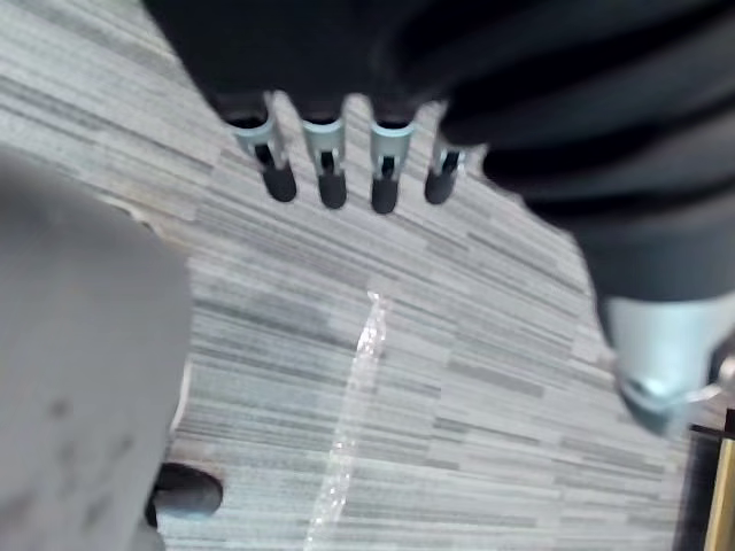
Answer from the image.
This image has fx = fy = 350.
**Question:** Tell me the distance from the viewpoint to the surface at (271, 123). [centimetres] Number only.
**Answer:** 14.7

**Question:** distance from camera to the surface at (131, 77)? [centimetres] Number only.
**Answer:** 49.8

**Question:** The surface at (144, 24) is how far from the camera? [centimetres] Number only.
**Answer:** 50.8

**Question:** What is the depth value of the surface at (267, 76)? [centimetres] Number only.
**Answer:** 6.8

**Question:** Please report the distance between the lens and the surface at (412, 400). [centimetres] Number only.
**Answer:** 68.1

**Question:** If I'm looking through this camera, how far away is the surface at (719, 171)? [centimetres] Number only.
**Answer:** 9.4

